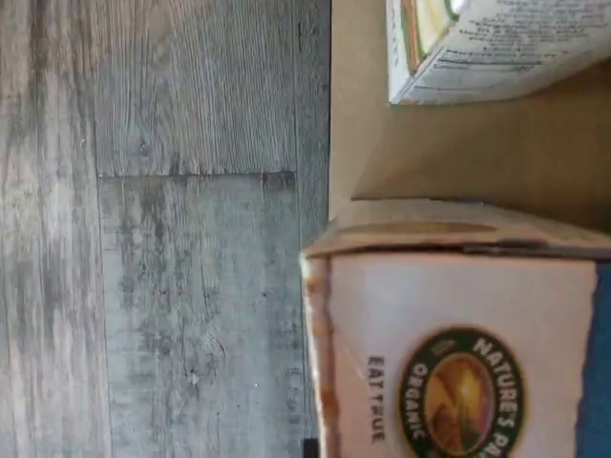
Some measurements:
range to point [93, 358]: 393 mm
range to point [284, 50]: 367 mm
range to point [289, 142]: 372 mm
range to point [278, 191]: 375 mm
